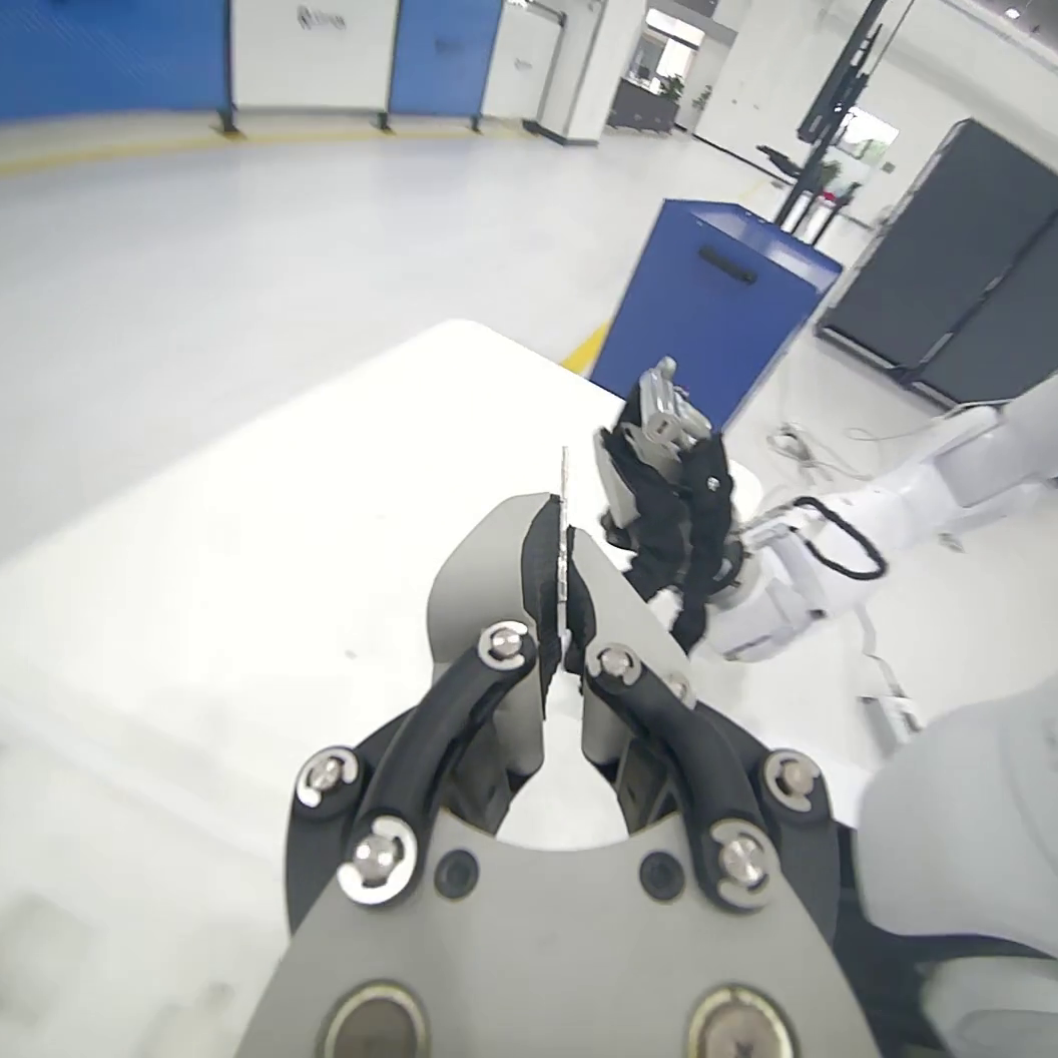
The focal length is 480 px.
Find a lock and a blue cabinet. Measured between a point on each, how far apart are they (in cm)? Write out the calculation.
Lock: pixel (665, 416), depth: about 24.7 cm
Blue cabinet: pixel (713, 299), depth: about 110.0 cm
Gap across the image: about 57.2 cm
Depth gap = 110.0 - 24.7 = 85.3 cm
Total distance = sqrt(gap across the image^2 + depth gap^2) = sqrt(57.2^2 + 85.3^2) = 102.7 cm
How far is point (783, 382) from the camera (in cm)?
298.0
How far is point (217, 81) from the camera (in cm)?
232.1
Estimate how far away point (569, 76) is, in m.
4.72
